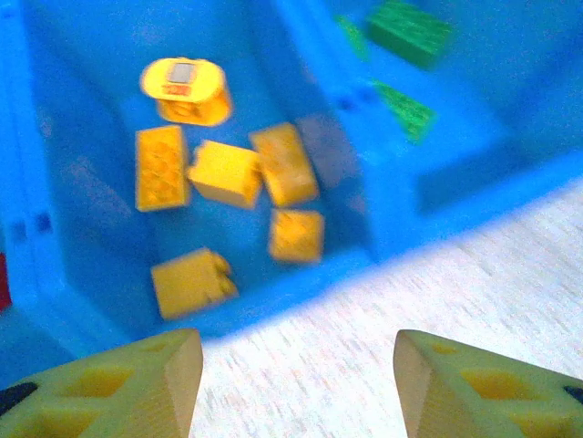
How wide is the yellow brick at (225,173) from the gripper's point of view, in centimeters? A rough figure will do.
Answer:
5 cm
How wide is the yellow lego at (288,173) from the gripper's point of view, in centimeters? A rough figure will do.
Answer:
3 cm
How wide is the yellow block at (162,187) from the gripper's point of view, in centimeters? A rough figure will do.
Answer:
4 cm
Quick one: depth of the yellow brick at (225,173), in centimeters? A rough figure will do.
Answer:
24 cm
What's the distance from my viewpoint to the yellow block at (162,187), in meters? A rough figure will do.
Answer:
0.25 m
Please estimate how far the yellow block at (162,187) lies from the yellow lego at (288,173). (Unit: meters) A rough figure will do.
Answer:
0.09 m
